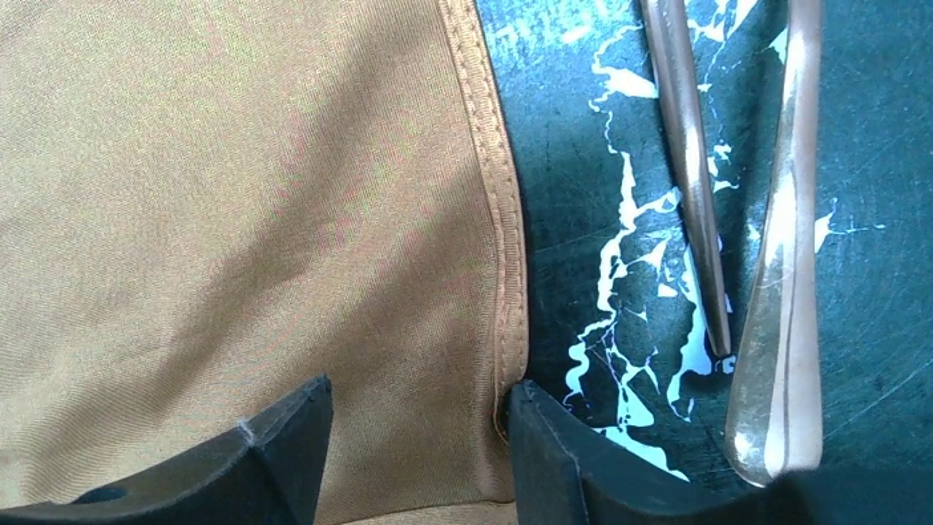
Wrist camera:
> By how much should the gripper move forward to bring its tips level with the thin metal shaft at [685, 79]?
roughly 3.1 centimetres
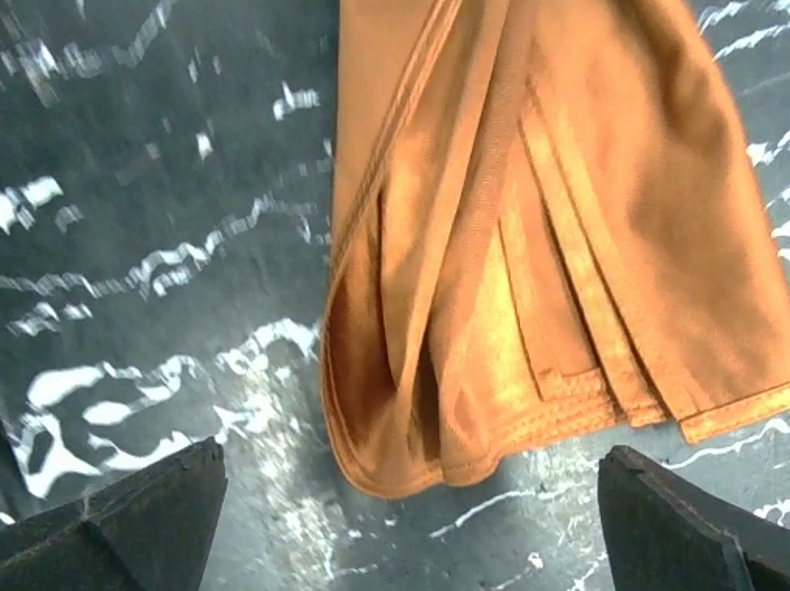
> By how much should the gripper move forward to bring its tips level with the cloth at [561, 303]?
roughly 9.0 centimetres
